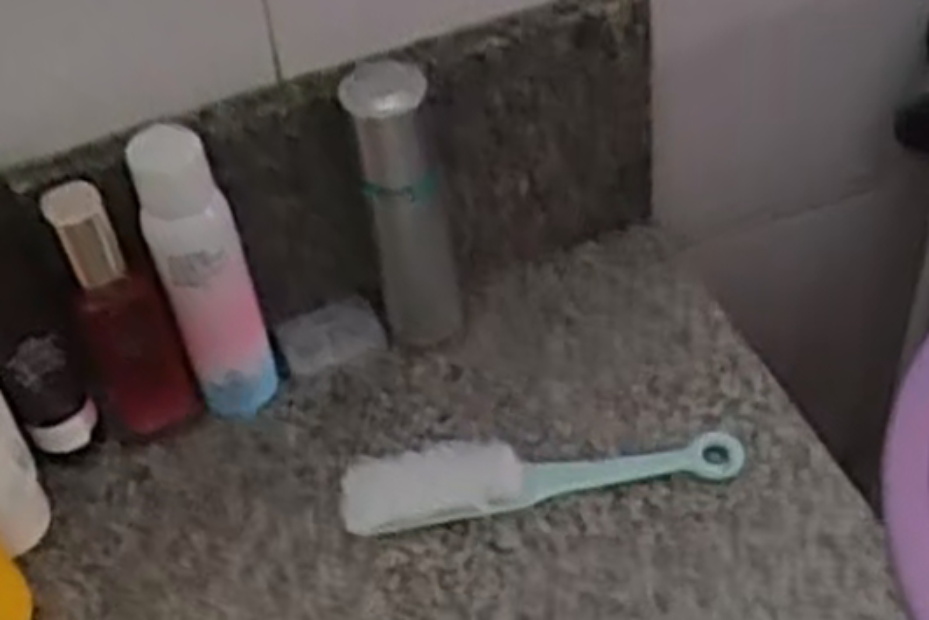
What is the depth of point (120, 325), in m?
0.70
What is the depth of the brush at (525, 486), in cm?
71.3
